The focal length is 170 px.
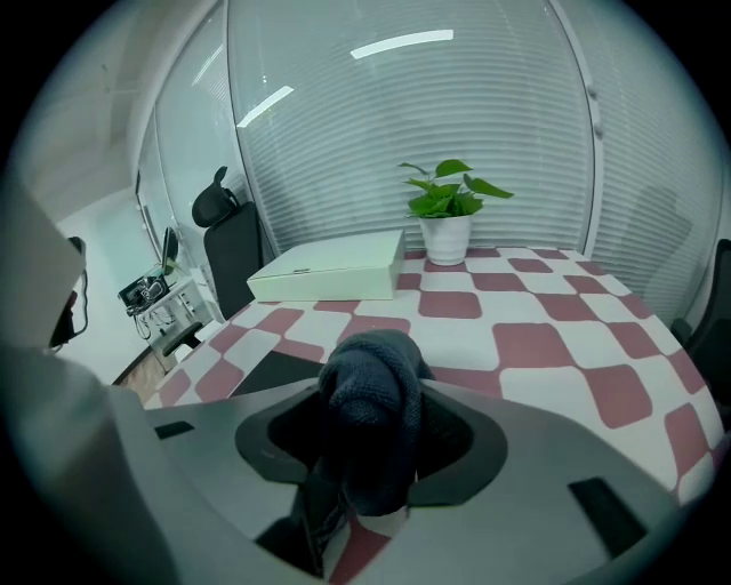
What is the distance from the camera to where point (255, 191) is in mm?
546

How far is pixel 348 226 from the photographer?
1.691ft

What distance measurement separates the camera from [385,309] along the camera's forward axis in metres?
0.24

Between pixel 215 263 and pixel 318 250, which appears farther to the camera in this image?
pixel 215 263

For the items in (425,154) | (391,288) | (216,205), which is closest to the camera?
(391,288)

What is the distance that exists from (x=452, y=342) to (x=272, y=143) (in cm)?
74.6

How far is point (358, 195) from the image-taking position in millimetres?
455

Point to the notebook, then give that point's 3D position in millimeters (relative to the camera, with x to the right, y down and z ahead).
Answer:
(275, 373), at (-97, 85, 161)

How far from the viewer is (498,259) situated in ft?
1.00

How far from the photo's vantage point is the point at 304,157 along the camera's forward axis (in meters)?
0.43

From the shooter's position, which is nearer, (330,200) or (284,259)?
(284,259)

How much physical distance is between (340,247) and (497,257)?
342mm

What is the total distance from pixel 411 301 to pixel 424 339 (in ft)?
0.26

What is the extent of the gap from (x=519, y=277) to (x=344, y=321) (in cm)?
29.9

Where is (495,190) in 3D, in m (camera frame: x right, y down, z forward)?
(0.198, -0.159, 0.204)

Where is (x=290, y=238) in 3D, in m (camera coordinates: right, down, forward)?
(-0.295, -0.215, 0.619)

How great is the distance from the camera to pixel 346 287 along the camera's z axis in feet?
0.89

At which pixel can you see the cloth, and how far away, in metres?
(371, 400), 0.074 metres

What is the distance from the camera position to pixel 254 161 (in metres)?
0.49
